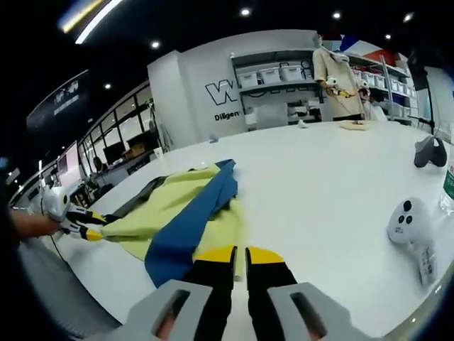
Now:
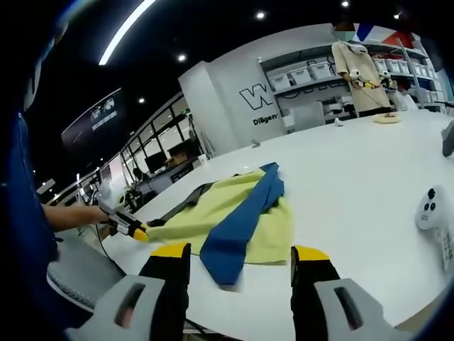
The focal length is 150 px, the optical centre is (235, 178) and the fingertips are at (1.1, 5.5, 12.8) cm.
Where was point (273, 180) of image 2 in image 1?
[227, 178]
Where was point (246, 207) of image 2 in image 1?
[195, 207]
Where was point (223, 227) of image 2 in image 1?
[170, 230]
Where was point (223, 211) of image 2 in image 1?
[173, 209]
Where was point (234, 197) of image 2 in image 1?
[186, 194]
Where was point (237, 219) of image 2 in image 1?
[186, 220]
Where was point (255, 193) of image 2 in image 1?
[206, 192]
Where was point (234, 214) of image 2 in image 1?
[183, 214]
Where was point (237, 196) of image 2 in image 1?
[189, 193]
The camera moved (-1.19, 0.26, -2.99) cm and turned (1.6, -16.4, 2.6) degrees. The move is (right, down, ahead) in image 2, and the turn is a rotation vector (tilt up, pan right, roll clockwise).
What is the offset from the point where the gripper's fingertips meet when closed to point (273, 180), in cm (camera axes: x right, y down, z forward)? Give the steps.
Match in image 1: (227, 178)
Lens distortion: small
Corrected for the turn = (227, 178) rotated by (-1.6, 16.4, -2.6) degrees = (271, 182)
Disparity in x = 271 − 273 = -2 px, too small to triangulate
Depth ≈ 36.9 cm
Right of the camera ≈ 9.5 cm
Down from the camera ≈ 0.4 cm
From the fingertips = (right, down, depth) − fingertips = (9.5, 0.4, 36.9) − (1.1, 5.5, 12.8) = (8.4, -5.1, 24.1) cm
Between the fingers? no
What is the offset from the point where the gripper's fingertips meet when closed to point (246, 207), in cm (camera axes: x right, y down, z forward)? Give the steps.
Match in image 1: (195, 207)
Lens distortion: small
Corrected for the turn = (195, 207) rotated by (-1.6, 16.4, -2.6) degrees = (240, 211)
Disparity in x = 240 − 246 = -6 px, too small to triangulate
Depth ≈ 29.9 cm
Right of the camera ≈ 2.2 cm
Down from the camera ≈ 6.0 cm
From the fingertips = (right, down, depth) − fingertips = (2.2, 6.0, 29.9) − (1.1, 5.5, 12.8) = (1.1, 0.5, 17.1) cm
Between the fingers? no
